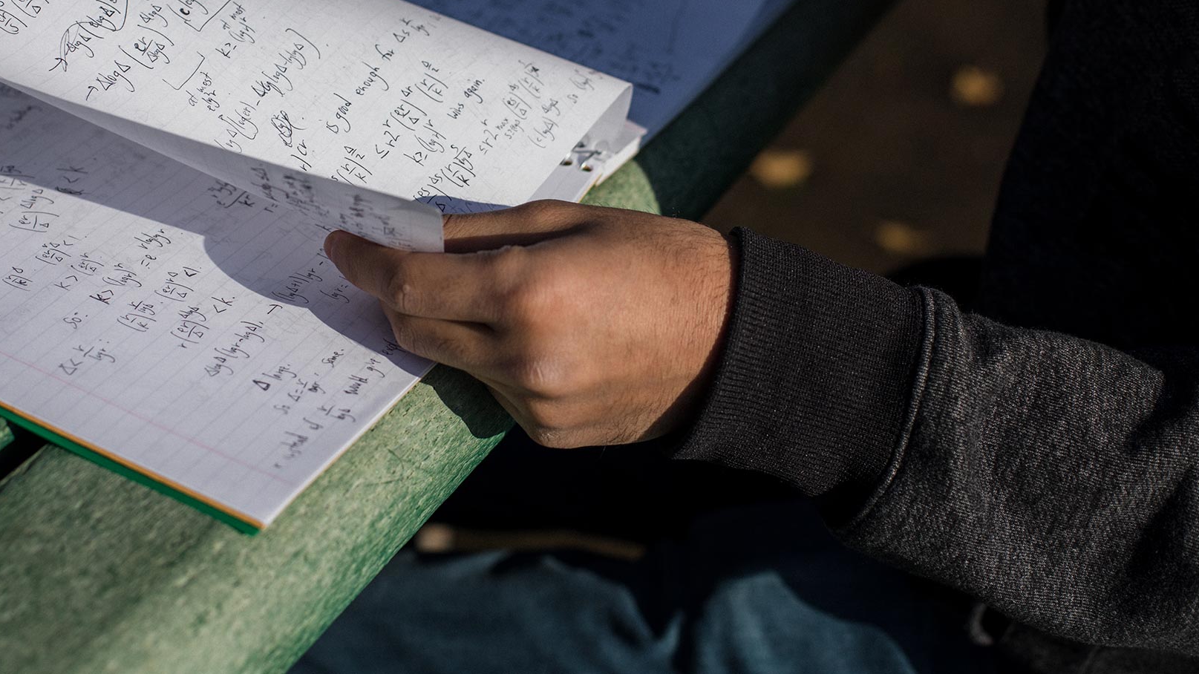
distance to point x=745, y=14 minus distance to point x=29, y=61: 14.8 cm.
estimated depth of the ribbed knit cuff at pixel x=811, y=371: 47.9 cm.
sensor-to-point x=372, y=377 distance: 45.6 cm.
point x=480, y=311 distance from lens: 44.7 cm.
